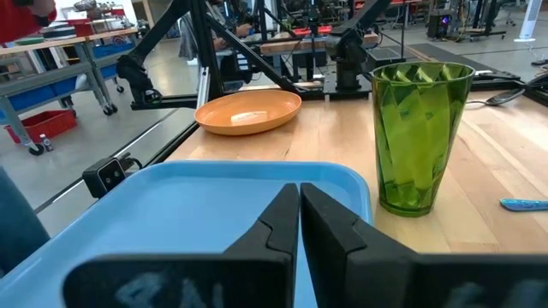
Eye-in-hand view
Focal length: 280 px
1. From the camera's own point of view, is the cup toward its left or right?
Right.
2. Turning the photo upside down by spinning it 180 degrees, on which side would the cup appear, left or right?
Left.
